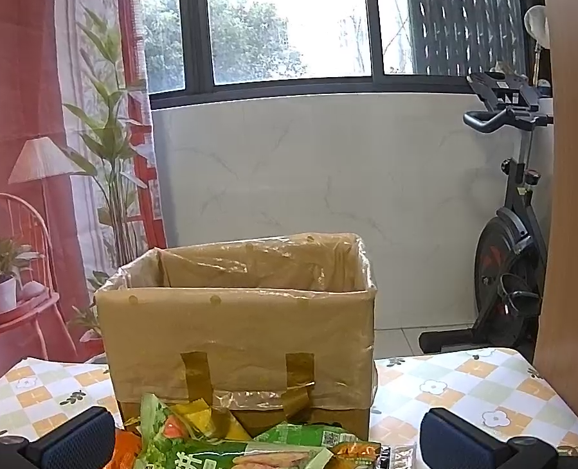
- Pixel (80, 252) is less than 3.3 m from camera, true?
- Yes.
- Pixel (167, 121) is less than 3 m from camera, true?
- Yes.
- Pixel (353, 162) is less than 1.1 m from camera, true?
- No.
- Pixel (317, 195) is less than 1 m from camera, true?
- No.
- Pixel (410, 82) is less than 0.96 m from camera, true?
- No.
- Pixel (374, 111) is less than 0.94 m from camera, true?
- No.
